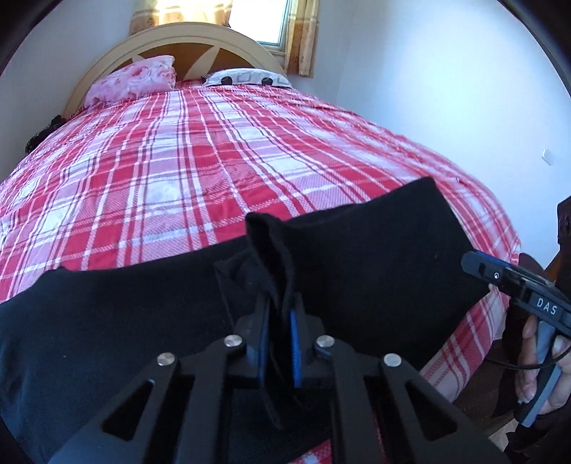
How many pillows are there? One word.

Two

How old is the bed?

I can't tell the bed's age from a photo.

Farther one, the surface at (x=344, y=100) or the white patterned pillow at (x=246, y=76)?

The surface at (x=344, y=100).

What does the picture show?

A bed with a red and white plaid cover has dark fabric laid across it, with robot grippers near the fabric at the bottom and right.

